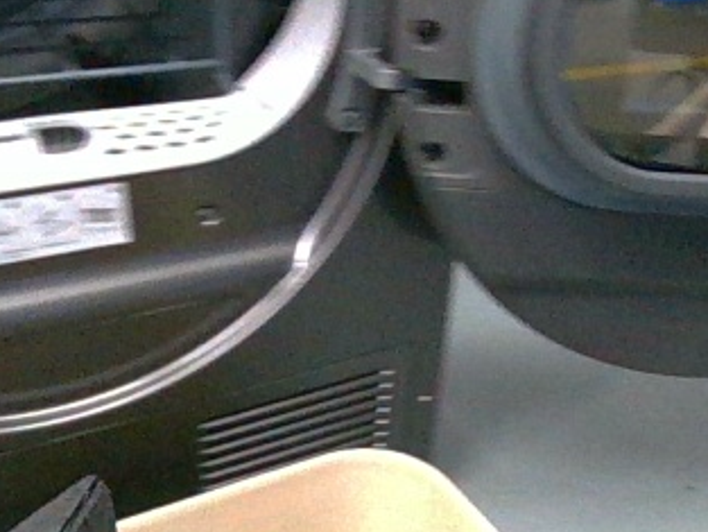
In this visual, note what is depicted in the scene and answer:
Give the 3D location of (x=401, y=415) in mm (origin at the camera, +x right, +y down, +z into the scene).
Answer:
(36, 112, 669)

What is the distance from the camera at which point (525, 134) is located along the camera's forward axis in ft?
1.634

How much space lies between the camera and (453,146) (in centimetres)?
51.9

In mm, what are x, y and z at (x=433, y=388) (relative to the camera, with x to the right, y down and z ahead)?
(60, 93, 678)

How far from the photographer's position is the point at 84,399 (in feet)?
1.807

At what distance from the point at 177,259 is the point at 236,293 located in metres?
0.043

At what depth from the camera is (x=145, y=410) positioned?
0.566m

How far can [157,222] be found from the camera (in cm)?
54.3

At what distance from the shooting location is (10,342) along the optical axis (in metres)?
0.519

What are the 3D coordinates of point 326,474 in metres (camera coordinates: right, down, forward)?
(-0.015, 0.120, 0.511)

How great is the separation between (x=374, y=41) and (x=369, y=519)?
0.278m

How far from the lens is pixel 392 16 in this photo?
0.516 meters

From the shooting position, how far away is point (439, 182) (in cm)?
53.1

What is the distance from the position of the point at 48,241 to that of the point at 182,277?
8.0 centimetres

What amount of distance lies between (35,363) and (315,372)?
0.182 m

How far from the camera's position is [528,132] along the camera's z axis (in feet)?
1.630
